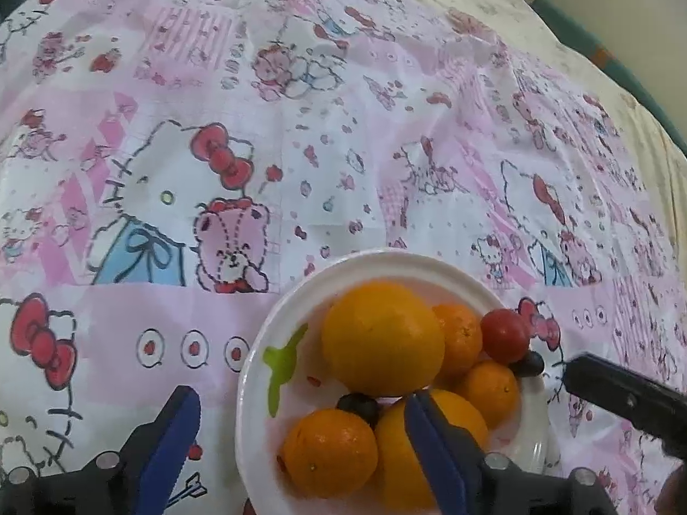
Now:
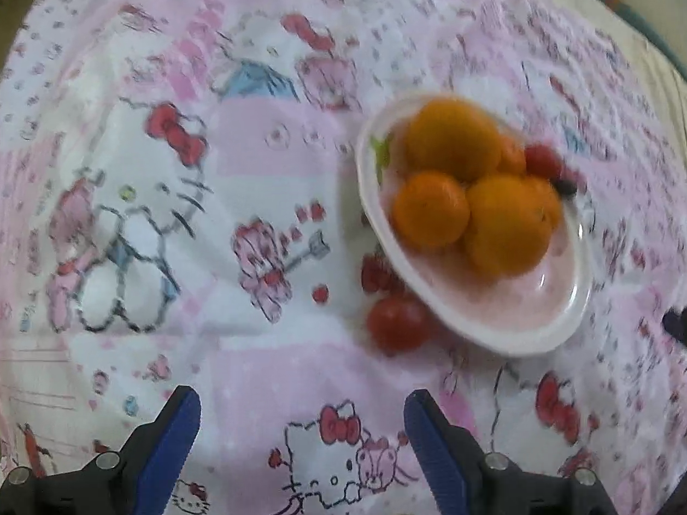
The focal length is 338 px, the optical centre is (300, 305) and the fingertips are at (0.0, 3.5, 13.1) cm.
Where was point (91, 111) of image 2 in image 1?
out of view
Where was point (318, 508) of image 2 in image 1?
out of view
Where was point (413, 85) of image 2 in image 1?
[349, 234]
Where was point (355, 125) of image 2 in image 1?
[257, 317]
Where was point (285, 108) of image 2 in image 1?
[165, 299]
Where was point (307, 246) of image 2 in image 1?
[183, 486]
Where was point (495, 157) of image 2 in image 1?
[435, 362]
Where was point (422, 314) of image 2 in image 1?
out of view
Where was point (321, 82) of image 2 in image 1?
[221, 246]
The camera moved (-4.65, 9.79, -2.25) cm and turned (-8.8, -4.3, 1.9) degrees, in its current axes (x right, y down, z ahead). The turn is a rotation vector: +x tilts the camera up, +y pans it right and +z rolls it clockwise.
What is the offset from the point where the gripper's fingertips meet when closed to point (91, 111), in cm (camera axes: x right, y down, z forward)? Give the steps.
Same point in image 1: out of view, so can't triangulate
Depth by eye ≈ 15.7 cm
Right of the camera ≈ -13.3 cm
Down from the camera ≈ -12.4 cm
Offset = (right, down, depth) − fingertips = (-13.3, -12.4, 15.7) − (0.0, 3.5, 13.1) = (-13.3, -15.9, 2.6) cm
Between the fingers? no
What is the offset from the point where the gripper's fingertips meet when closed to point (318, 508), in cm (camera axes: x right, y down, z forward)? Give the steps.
Same point in image 1: out of view, so can't triangulate
Depth by eye ≈ 14.2 cm
Right of the camera ≈ 0.9 cm
Down from the camera ≈ 9.8 cm
Offset = (right, down, depth) − fingertips = (0.9, 9.8, 14.2) − (0.0, 3.5, 13.1) = (0.9, 6.3, 1.1) cm
Between the fingers? no
